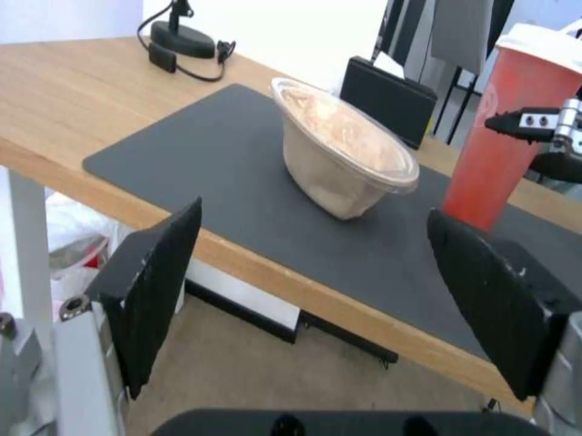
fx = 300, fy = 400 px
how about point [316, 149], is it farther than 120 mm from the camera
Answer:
Yes.
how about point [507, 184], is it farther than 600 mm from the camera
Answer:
No.
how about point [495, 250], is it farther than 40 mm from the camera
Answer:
Yes.
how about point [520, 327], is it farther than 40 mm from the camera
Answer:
Yes.
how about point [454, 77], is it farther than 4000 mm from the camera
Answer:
No.
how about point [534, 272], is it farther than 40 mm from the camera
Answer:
Yes.
